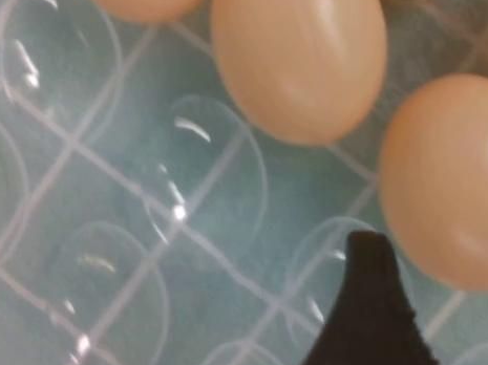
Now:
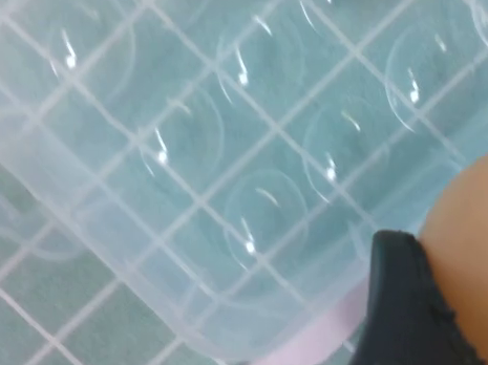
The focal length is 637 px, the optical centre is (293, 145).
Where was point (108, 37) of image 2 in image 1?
[130, 278]
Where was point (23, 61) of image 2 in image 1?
[21, 322]
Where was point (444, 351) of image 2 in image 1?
on the gripper
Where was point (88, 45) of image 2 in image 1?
[105, 292]
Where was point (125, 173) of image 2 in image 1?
out of view
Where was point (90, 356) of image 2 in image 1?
out of view
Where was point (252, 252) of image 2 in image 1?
out of view
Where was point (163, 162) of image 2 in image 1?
out of view
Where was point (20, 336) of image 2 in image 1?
out of view
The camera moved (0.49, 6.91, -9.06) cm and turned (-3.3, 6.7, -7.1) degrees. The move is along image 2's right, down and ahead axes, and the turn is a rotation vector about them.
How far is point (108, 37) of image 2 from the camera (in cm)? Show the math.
Same point in image 1: (130, 278)
Lens distortion: small
With the camera's turn undone = (130, 278) rotated by (3.3, -6.7, 7.1) degrees = (36, 218)
Disparity in y = 218 - 37 = 181 px
Pixels from centre = 218 - 145 = 73 px
Depth = (focal length * move down - pixels from centre * move ahead) / disparity = (637 * 6.91 - 73 * (-9.06)) / 181 = (4401.67 - (-661.38)) / 181 = 5063.05 / 181 = 28.0 cm
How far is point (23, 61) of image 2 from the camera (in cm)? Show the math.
Same point in image 1: (21, 322)
Lens distortion: small
With the camera's turn undone = (21, 322) rotated by (3.3, -6.7, 7.1) degrees = (-87, 252)
Disparity in y = 252 - 61 = 191 px
Pixels from centre = 252 - 145 = 107 px
Depth = (focal length * move down - pixels from centre * move ahead) / disparity = (637 * 6.91 - 107 * (-9.06)) / 191 = (4401.67 - (-969.42)) / 191 = 5371.09 / 191 = 28.1 cm
